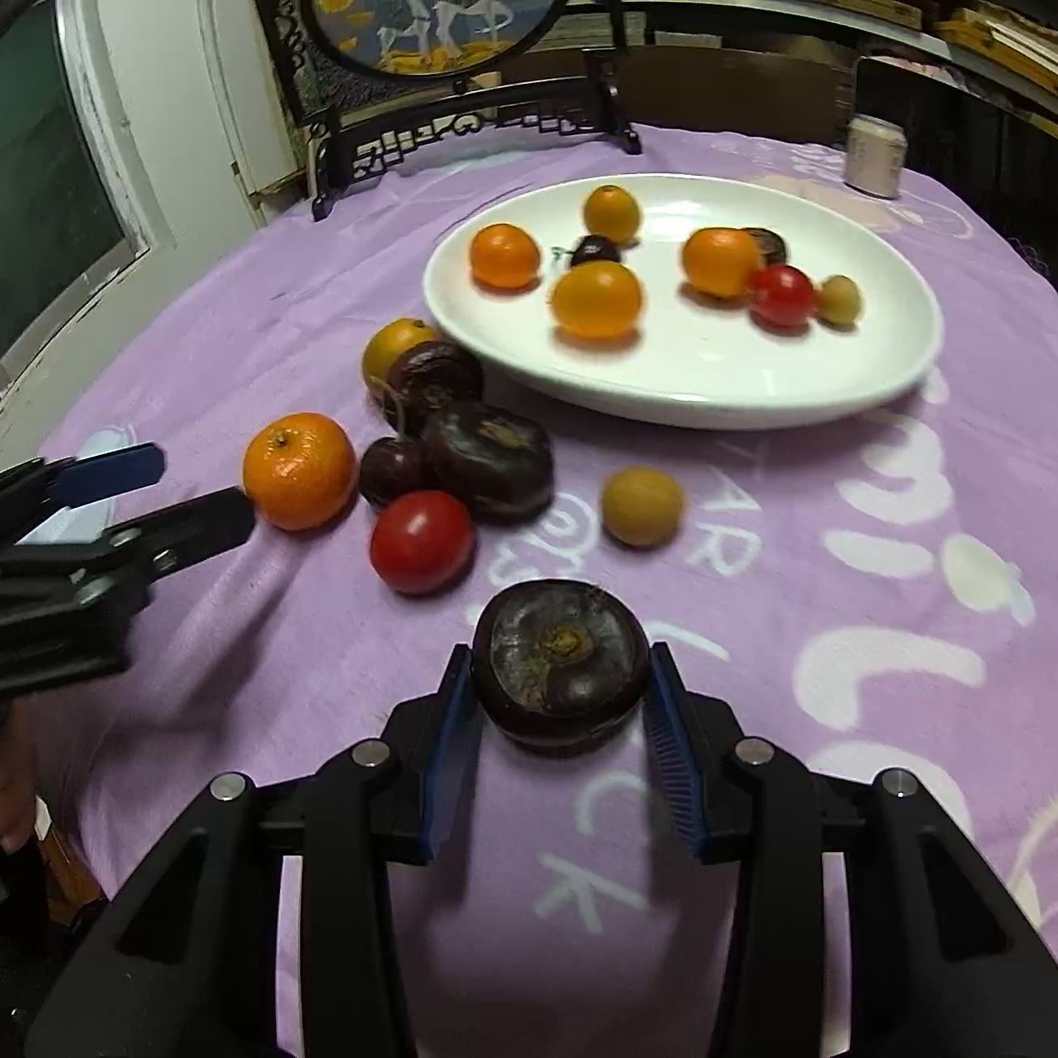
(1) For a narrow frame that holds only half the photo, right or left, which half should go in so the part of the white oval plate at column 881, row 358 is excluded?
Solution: left
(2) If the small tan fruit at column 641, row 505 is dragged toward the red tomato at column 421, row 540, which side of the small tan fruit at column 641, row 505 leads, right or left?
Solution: left
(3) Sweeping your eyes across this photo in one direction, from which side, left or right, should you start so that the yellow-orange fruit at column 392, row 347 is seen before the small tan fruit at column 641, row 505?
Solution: left
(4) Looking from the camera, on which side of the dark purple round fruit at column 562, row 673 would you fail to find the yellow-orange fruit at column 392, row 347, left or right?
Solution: right
